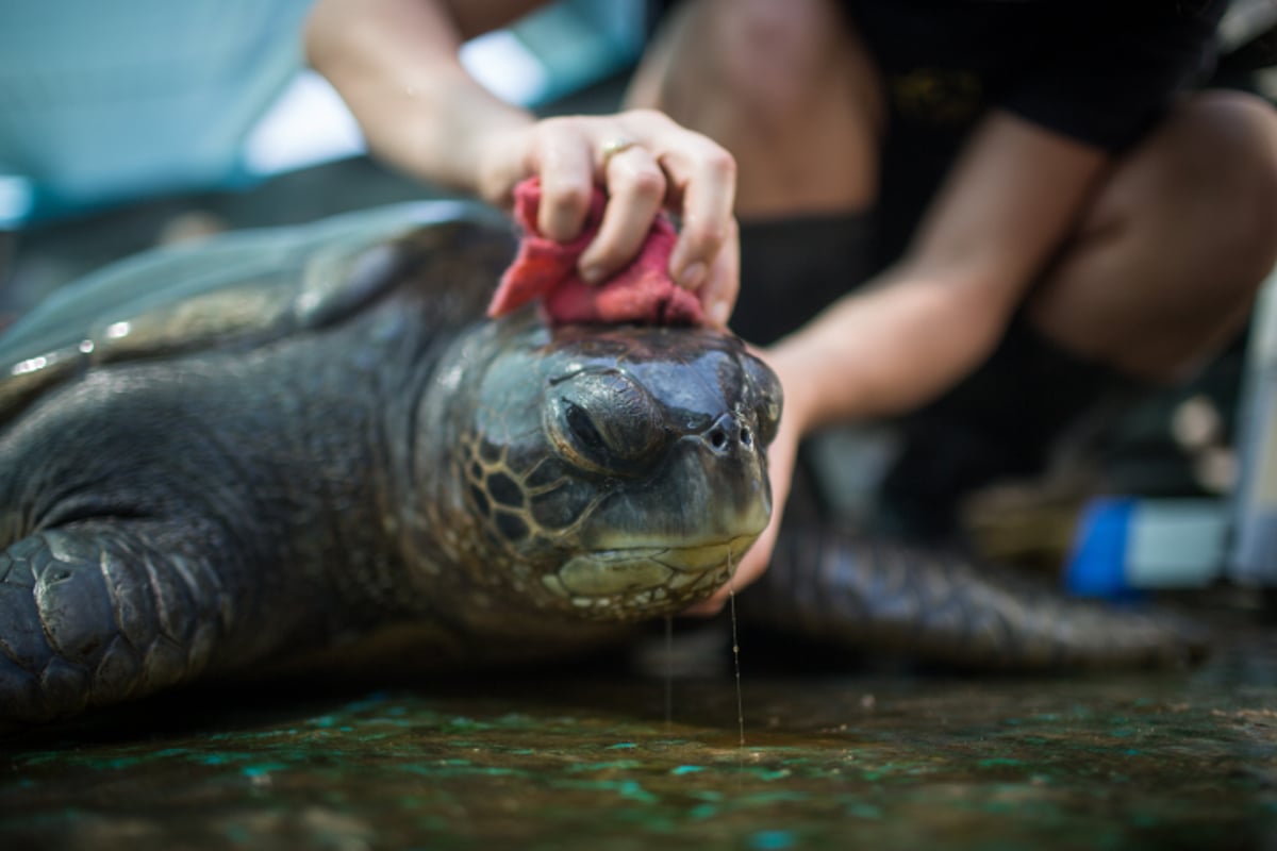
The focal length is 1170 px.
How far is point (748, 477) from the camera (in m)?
0.530
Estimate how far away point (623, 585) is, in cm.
55.6
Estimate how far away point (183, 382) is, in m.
0.714
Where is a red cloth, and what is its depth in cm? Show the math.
Location: (582, 298)
Edges: (516, 256), (700, 302)
Apparent span = sqrt((700 - 516)**2 + (302 - 256)**2) = 190 px
Actual span ~ 9.5 cm
Distance = focal length * actual span / apparent span = 1170 * 9.5 / 190 = 58.5 cm
